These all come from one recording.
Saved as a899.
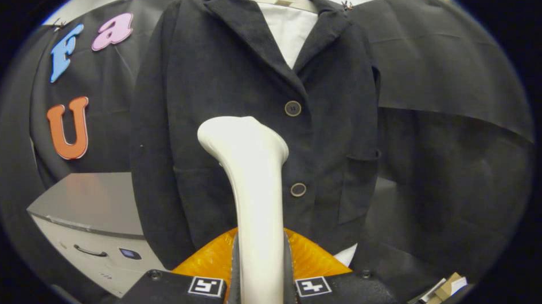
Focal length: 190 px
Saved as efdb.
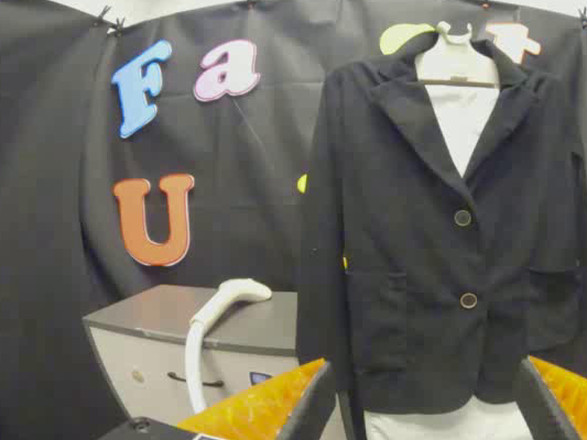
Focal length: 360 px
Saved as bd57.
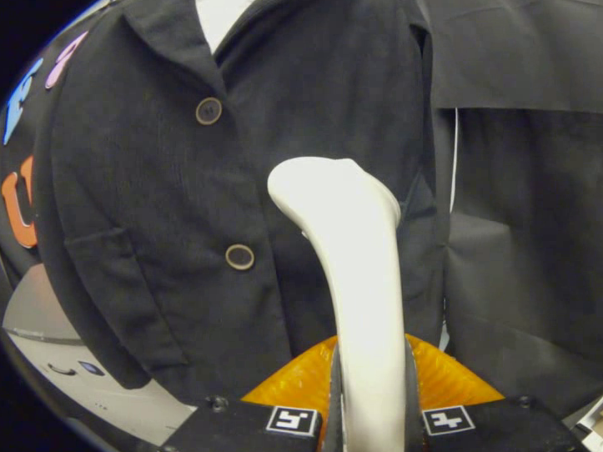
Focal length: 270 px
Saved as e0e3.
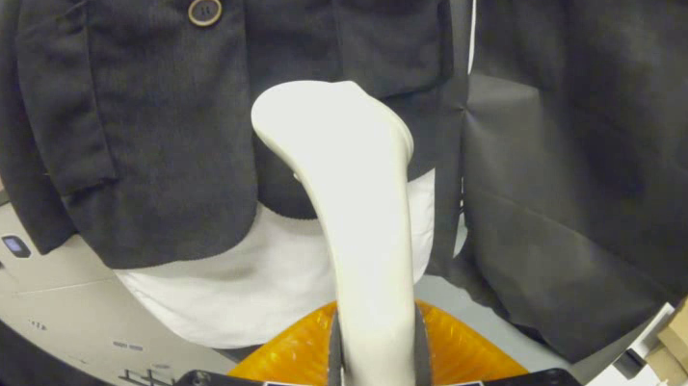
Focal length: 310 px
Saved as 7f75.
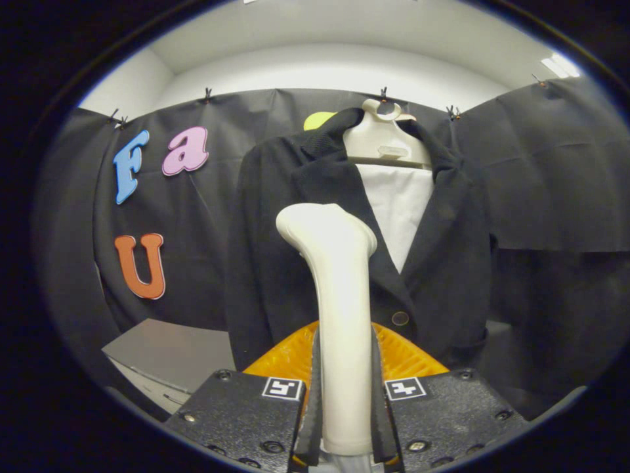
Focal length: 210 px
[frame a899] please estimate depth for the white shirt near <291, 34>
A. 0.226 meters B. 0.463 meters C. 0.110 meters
A

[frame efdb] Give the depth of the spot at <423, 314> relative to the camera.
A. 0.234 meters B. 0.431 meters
B

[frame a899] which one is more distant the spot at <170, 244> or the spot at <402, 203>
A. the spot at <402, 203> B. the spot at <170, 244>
A

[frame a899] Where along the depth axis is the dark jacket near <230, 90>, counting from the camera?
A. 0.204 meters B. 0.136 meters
A

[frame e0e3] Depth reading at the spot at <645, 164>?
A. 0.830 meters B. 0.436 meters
B

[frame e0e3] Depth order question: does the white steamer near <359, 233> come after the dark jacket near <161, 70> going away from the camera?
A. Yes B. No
B

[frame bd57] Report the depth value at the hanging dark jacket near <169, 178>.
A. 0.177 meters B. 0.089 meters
A

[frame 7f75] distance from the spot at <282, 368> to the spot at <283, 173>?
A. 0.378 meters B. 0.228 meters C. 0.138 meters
B

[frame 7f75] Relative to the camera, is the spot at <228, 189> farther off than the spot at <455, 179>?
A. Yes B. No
A

